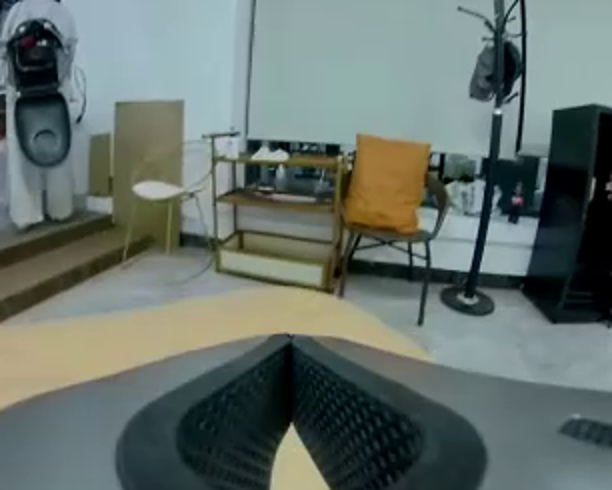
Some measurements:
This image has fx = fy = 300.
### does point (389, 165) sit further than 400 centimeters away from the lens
no

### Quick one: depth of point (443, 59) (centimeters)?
150 centimeters

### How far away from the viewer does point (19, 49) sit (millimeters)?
1013 millimeters

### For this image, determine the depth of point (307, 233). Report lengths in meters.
1.86 meters

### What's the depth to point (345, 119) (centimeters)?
174 centimeters

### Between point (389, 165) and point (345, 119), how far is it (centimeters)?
49 centimeters

